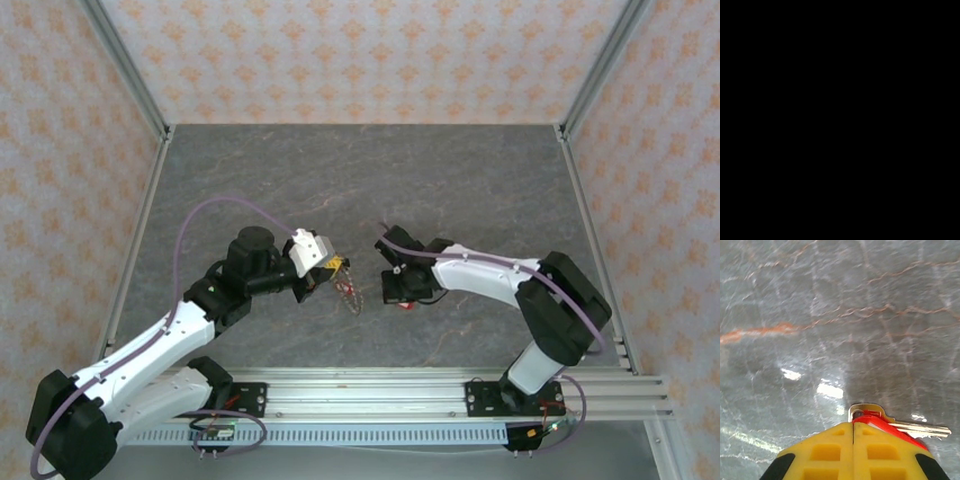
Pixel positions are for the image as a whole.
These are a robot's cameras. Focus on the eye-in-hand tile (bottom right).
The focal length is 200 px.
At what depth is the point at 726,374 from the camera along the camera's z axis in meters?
0.125

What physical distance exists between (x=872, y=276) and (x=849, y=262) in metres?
0.013

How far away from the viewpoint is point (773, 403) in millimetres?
121

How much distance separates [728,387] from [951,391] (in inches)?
5.06

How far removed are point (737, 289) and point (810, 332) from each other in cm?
4.6

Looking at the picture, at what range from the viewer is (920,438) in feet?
0.332

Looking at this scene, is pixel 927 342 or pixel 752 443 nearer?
pixel 927 342

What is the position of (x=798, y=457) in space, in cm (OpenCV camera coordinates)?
(-1.3, 3.1, 6.3)

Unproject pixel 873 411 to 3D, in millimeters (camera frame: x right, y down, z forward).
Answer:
(18, 28, 104)

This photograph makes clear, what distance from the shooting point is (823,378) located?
10.8 cm

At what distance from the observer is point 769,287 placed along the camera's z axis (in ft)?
0.337

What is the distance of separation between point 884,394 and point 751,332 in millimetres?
80

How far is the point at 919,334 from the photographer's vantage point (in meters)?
0.088

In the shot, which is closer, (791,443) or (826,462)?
(826,462)

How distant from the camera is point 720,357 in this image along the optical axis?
123 mm

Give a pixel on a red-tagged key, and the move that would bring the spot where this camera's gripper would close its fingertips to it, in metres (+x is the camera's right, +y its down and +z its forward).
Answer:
[912, 428], offset (0.031, 0.002, 0.007)

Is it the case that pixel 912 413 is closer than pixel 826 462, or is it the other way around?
pixel 826 462

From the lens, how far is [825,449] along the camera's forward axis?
73 millimetres
